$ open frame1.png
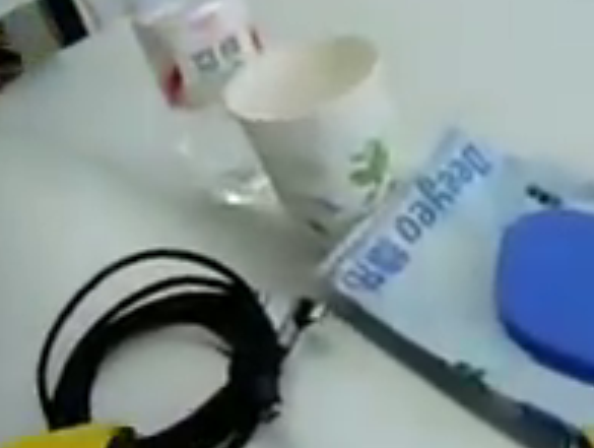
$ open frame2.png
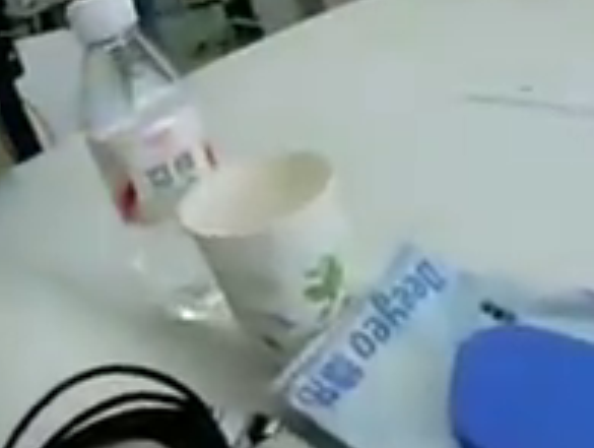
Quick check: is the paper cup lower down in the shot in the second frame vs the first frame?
yes

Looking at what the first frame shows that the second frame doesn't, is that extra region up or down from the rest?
down

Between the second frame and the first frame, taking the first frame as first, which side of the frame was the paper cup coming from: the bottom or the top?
the top

